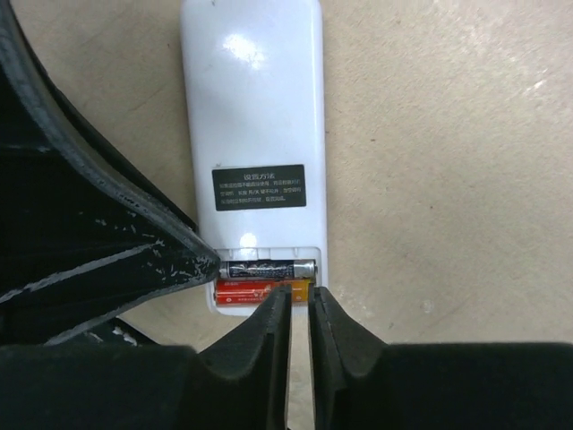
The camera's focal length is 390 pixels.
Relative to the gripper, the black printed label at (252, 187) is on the left.
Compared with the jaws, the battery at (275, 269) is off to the left.
